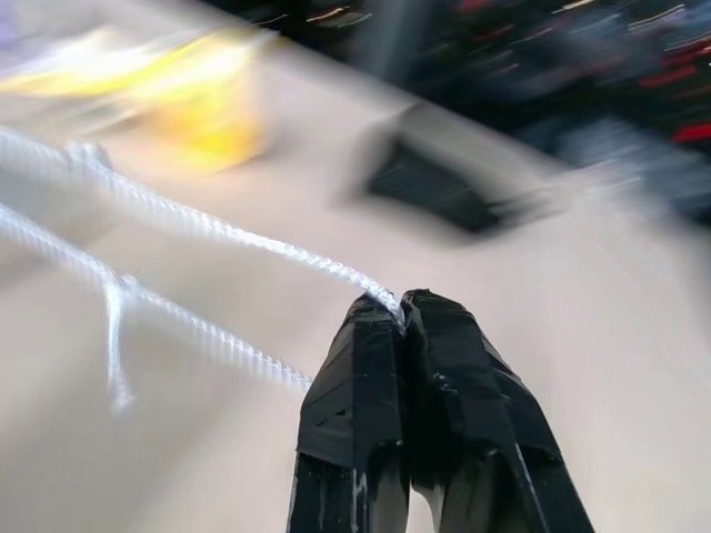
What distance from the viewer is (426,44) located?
0.88m

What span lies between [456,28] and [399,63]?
0.13 metres

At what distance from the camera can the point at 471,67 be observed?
0.89m

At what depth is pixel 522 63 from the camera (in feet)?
2.86

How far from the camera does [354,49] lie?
85.9 cm

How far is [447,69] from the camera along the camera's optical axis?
0.89 meters

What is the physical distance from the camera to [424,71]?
89.5cm

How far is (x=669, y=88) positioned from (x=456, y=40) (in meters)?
0.43

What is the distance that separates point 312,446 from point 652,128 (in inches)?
42.28

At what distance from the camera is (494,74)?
0.88 m

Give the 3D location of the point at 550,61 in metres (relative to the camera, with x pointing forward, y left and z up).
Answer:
(0.865, -0.399, 0.410)

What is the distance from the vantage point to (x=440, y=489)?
2.50 inches

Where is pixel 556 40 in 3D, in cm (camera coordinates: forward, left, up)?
(84.9, -40.2, 44.4)

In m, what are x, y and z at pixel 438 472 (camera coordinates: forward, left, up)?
(0.063, -0.013, -0.030)

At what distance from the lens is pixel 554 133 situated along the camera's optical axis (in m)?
0.91
